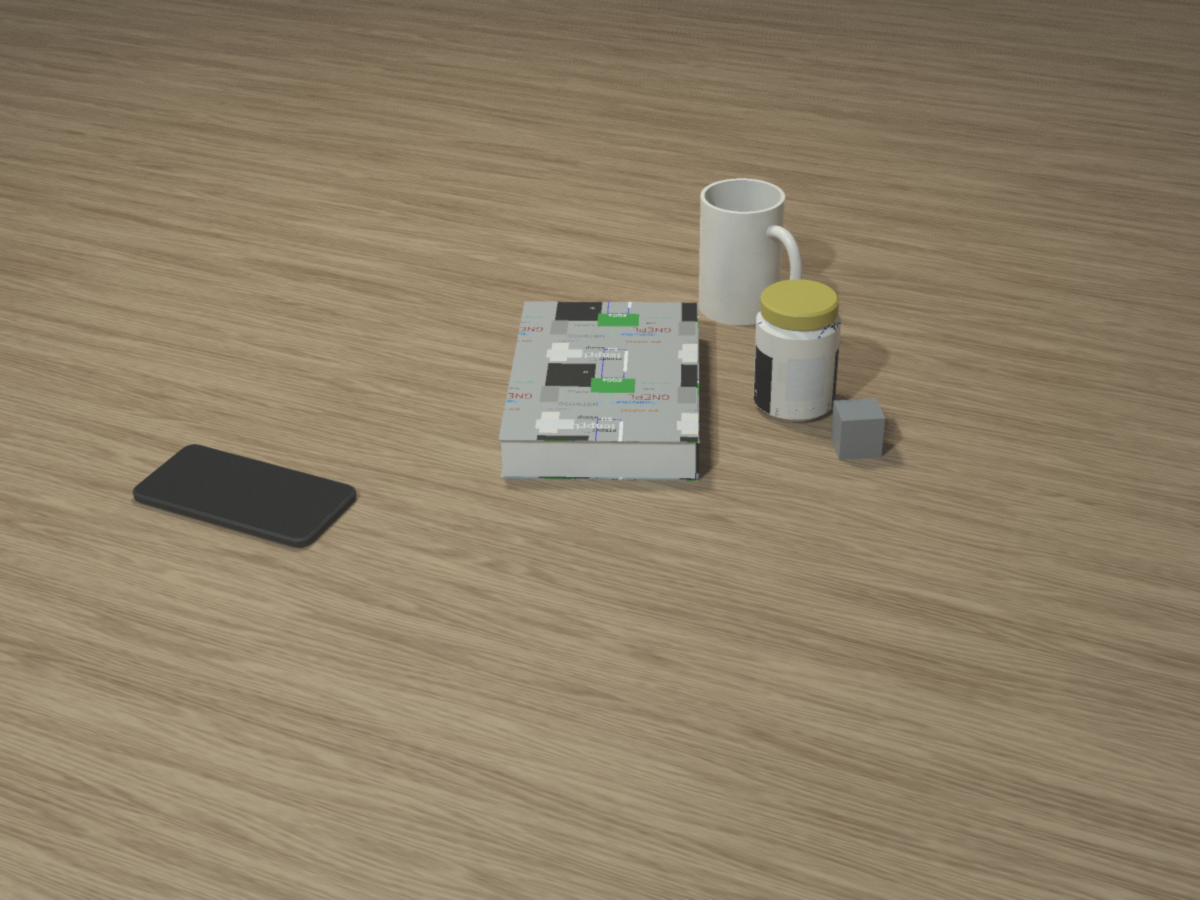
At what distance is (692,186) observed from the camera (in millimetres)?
1585

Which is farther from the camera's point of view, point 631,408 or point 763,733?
point 631,408

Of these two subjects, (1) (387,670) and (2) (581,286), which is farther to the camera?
(2) (581,286)

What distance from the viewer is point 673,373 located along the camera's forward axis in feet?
3.967

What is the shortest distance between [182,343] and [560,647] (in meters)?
0.521

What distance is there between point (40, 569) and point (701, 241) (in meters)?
0.594

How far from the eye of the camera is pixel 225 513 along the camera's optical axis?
1110 millimetres

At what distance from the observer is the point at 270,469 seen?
1156mm

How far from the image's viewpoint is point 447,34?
199.2cm

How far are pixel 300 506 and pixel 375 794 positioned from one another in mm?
286

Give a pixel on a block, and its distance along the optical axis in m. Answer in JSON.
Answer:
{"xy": [857, 429], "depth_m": 1.152}

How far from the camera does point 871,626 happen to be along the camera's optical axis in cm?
100.6

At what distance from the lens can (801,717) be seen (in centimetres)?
93.7

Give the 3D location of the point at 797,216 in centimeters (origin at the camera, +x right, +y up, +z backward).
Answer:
(19.2, 22.7, -152.1)

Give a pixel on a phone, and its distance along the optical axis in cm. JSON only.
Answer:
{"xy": [246, 495], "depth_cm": 112.8}

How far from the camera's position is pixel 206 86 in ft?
6.077

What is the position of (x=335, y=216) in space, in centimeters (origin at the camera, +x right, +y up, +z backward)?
(-26.1, 23.0, -154.2)

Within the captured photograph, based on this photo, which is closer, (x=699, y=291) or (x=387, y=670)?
(x=387, y=670)

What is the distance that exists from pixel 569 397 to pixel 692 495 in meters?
0.126
